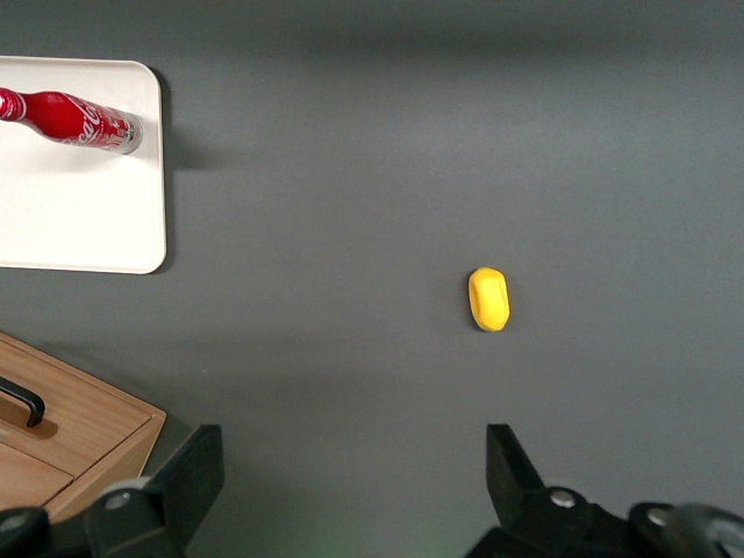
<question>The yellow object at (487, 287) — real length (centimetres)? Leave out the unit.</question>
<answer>8.1</answer>
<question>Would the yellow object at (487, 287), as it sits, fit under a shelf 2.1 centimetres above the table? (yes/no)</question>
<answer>no</answer>
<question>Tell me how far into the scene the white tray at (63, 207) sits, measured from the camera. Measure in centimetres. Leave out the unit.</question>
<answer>59.1</answer>
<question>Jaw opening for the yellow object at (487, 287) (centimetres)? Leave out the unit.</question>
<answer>4.6</answer>
